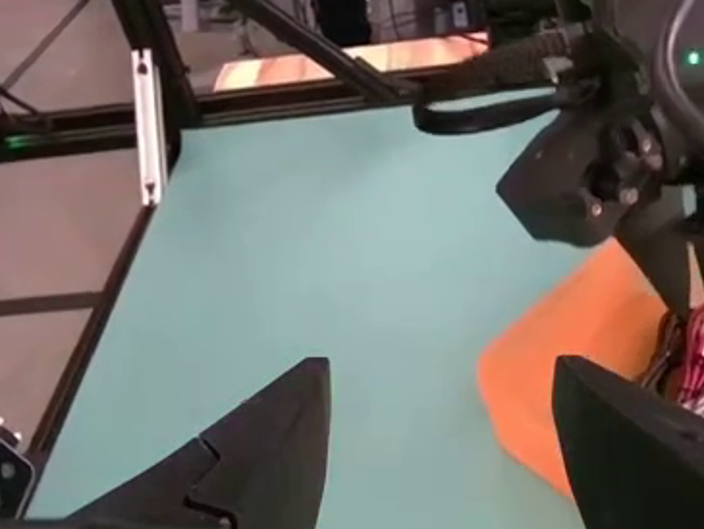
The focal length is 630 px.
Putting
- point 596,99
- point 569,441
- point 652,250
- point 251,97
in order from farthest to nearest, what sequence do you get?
1. point 251,97
2. point 652,250
3. point 596,99
4. point 569,441

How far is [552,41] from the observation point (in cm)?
24.9

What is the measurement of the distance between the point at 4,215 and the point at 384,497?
2.424 meters

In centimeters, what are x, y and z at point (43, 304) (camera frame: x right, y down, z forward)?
(-93.4, 12.2, 196.7)

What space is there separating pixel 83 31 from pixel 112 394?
143.21 inches

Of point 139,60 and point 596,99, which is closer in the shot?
point 596,99

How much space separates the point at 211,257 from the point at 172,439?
182mm

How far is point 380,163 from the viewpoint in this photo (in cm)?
61.3

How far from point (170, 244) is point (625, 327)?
0.395 m

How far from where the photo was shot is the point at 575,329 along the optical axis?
390 millimetres

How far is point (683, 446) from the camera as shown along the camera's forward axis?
6.8cm

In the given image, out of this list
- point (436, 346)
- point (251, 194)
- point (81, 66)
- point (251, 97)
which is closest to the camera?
point (436, 346)

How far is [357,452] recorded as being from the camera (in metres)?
0.385

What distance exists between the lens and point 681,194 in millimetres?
270

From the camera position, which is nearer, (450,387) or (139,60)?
(450,387)

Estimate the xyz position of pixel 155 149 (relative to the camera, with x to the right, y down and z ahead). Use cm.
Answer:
(-19.7, -11.6, 65.2)

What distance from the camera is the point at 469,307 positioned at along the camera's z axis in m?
0.453

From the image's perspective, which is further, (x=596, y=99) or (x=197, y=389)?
(x=197, y=389)

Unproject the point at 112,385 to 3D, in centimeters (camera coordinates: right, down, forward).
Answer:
(-17.4, 8.9, 46.8)

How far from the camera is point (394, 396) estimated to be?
410mm

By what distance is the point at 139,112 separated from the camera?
0.653 metres

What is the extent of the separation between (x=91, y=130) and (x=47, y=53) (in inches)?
123.84

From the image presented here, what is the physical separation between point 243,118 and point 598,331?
475 millimetres
